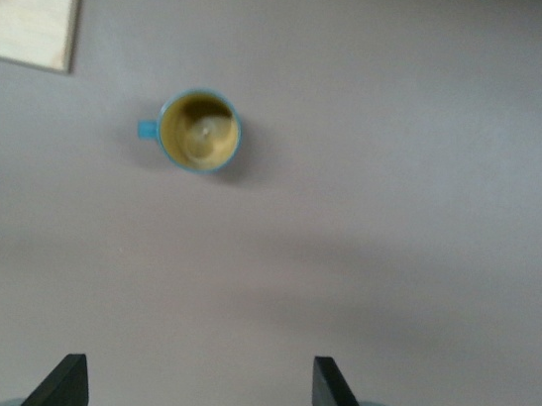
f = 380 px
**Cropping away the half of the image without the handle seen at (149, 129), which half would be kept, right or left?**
Left

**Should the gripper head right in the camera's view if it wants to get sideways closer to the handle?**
No

